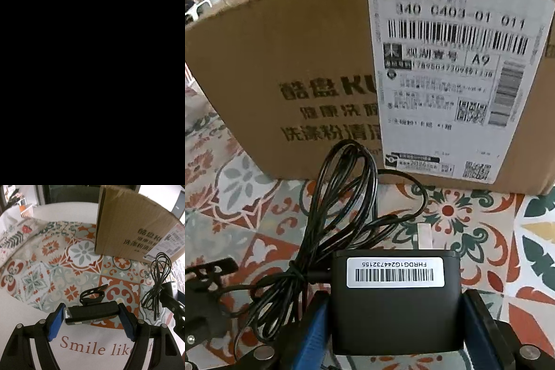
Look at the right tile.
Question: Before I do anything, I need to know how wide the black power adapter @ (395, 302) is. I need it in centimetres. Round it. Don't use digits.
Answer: Five centimetres

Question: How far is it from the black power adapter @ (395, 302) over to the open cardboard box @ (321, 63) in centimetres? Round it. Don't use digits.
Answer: Twelve centimetres

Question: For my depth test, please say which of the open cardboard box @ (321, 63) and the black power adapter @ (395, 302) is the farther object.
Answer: The open cardboard box

